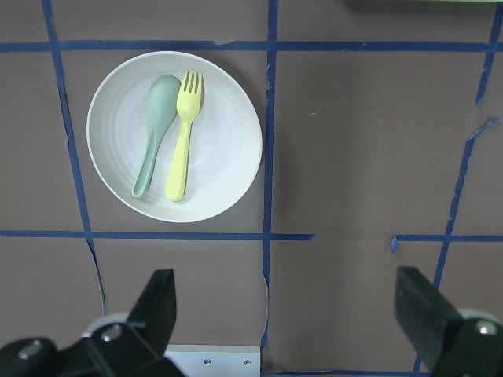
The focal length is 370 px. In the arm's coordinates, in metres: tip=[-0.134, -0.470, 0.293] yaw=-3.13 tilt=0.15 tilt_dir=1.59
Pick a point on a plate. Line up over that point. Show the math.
Plate: at (225, 139)
Going straight down, the gripper lands at: (272, 132)
Offset right in the image ≈ -0.054 m
Offset up in the image ≈ -0.006 m
Image right, in the arm's axes = (cos(yaw), sin(yaw)) = (cos(-3.13), sin(-3.13)) = (-1.000, -0.012)
Image up, in the arm's axes = (-sin(yaw), cos(yaw)) = (0.012, -1.000)
Move = offset right × image right + offset up × image up = -0.054 × (-1.000, -0.012) + (-0.006) × (0.012, -1.000) = (0.054, 0.007) m
Target = tip + move = (-0.134, -0.470) + (0.054, 0.007) = (-0.080, -0.463) m
Distance to move = √(0.054² + 0.007²) = 0.054 m
Already lined up (within 0.02 m)? 0.054 ≥ 0.02, so no
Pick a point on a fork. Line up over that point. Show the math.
Fork: at (189, 98)
Going straight down, the gripper lands at: (272, 132)
Offset right in the image ≈ -0.089 m
Offset up in the image ≈ 0.044 m
Image right, in the arm's axes = (cos(yaw), sin(yaw)) = (cos(-3.13), sin(-3.13)) = (-1.000, -0.012)
Image up, in the arm's axes = (-sin(yaw), cos(yaw)) = (0.012, -1.000)
Move = offset right × image right + offset up × image up = -0.089 × (-1.000, -0.012) + 0.044 × (0.012, -1.000) = (0.090, -0.043) m
Target = tip + move = (-0.134, -0.470) + (0.090, -0.043) = (-0.044, -0.513) m
Distance to move = √(0.090² + (-0.043)²) = 0.100 m
Already lined up (within 0.02 m)? 0.100 ≥ 0.02, so no
